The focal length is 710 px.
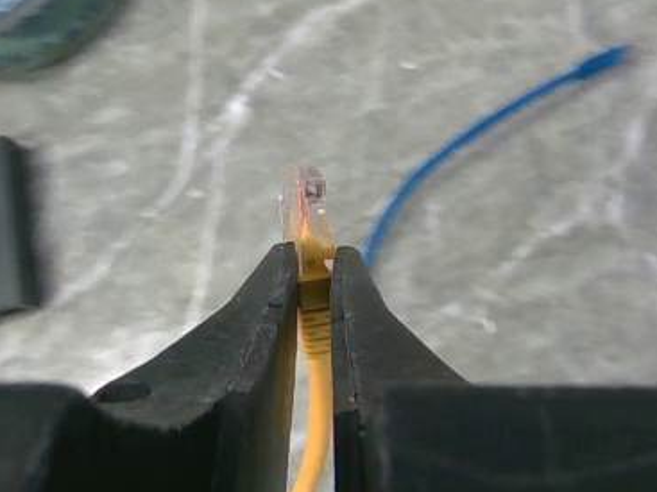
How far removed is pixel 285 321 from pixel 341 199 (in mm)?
286

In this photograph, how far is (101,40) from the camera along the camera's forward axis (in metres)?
0.427

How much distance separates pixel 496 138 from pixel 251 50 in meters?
0.153

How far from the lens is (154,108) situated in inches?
16.27

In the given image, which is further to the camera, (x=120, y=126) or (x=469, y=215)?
(x=120, y=126)

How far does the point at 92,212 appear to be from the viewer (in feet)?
1.329

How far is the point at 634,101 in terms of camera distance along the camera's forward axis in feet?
1.231

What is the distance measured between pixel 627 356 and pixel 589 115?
5.07 inches

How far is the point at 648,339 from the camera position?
35.1 centimetres

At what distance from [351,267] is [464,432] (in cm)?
9.7

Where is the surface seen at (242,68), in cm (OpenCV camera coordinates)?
(-5.1, -10.5, 41.0)

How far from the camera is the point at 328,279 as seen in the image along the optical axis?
0.421ft

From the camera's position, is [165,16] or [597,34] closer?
[597,34]

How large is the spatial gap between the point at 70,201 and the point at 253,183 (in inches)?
4.26

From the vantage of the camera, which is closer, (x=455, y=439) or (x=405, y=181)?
(x=455, y=439)

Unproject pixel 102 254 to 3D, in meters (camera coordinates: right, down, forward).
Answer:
(-0.127, 0.004, 0.399)

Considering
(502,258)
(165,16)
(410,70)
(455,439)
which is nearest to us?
(455,439)

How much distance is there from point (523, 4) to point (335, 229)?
6.73 inches

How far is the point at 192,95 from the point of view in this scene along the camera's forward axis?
1.350 feet

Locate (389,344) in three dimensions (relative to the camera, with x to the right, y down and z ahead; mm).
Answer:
(8, 13, 94)

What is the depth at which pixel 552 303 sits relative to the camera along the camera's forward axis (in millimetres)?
361

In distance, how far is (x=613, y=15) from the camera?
0.386 metres

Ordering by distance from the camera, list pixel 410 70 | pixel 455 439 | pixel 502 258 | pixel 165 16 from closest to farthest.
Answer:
1. pixel 455 439
2. pixel 502 258
3. pixel 410 70
4. pixel 165 16
